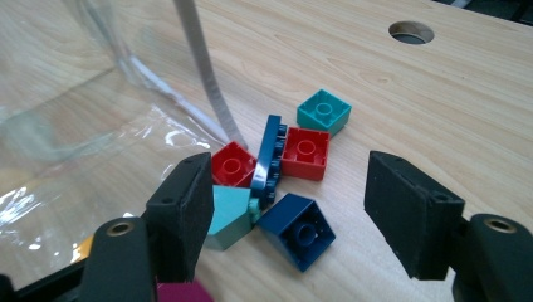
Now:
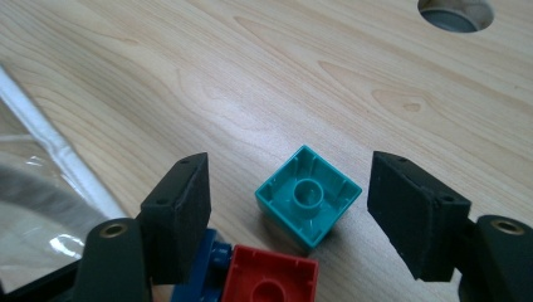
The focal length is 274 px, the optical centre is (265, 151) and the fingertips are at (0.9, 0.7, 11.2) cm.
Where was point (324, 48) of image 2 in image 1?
[331, 51]
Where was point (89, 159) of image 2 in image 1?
[197, 105]
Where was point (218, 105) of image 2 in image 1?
[268, 79]
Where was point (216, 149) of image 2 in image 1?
[271, 100]
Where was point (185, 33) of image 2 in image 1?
[245, 43]
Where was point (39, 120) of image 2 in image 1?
[166, 86]
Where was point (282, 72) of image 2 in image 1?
[305, 63]
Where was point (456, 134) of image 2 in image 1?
[408, 93]
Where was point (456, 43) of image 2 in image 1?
[411, 49]
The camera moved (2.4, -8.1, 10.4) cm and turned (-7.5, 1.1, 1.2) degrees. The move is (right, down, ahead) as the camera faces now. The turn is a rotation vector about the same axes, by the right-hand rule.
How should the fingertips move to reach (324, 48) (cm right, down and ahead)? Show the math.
In image 1: (331, 51)
Lens distortion: small
Corrected for the turn = (331, 51) rotated by (7.5, -1.1, -1.2) degrees = (327, 7)
Disparity in y = 7 − 48 = -41 px
Pixels from centre = 7 − 151 = -144 px
Depth = (focal length × move down − pixels from centre × move ahead) / disparity = (274 × (-8.1) − (-144) × 10.4) / (-41) = (-2219.4 − (-1497.6)) / (-41) = -721.8 / (-41) = 17.6 cm
Right of the camera = (x − centre x) × depth / focal length = (324 − 265) × 17.6 / 274 = 3.8 cm
Down from the camera = (y − centre y) × depth / focal length = (48 − 151) × 17.6 / 274 = -6.6 cm
From the fingertips = (right, down, depth) − fingertips = (3.8, -6.6, 17.6) − (0.9, 0.7, 11.2) = (2.9, -7.3, 6.4) cm
Would closing now pinch that exact spot? no
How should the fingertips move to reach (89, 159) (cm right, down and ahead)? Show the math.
In image 1: (197, 105)
Lens distortion: small
Corrected for the turn = (197, 105) rotated by (7.5, -1.1, -1.2) degrees = (188, 68)
Disparity in x = 188 − 89 = 99 px
Pixels from centre = 188 − 265 = -77 px
Depth = (focal length × move right − pixels from centre × move ahead) / disparity = (274 × 2.4 − (-77) × 10.4) / 99 = (657.6 − (-800.8)) / 99 = 1458.4 / 99 = 14.7 cm
Right of the camera = (x − centre x) × depth / focal length = (89 − 265) × 14.7 / 274 = -9.4 cm
Down from the camera = (y − centre y) × depth / focal length = (159 − 151) × 14.7 / 274 = 0.4 cm
From the fingertips = (right, down, depth) − fingertips = (-9.4, 0.4, 14.7) − (0.9, 0.7, 11.2) = (-10.3, -0.3, 3.5) cm
Would closing now pinch that exact spot? no
